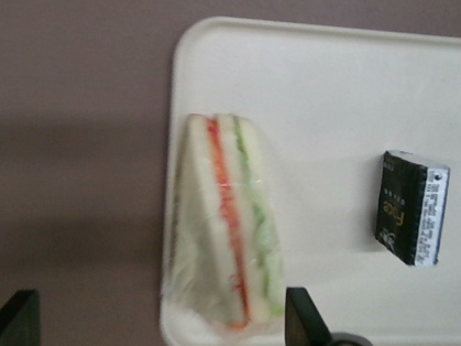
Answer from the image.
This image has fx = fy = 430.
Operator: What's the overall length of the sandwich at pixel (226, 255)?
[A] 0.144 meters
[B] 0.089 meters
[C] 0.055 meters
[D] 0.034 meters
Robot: A
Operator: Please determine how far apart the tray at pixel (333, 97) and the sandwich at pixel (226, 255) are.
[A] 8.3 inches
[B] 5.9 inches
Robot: B
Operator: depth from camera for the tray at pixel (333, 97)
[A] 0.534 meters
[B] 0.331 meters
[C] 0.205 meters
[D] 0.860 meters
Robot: B
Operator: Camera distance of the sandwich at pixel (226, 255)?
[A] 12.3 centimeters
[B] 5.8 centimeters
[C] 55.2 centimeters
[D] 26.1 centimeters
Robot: D
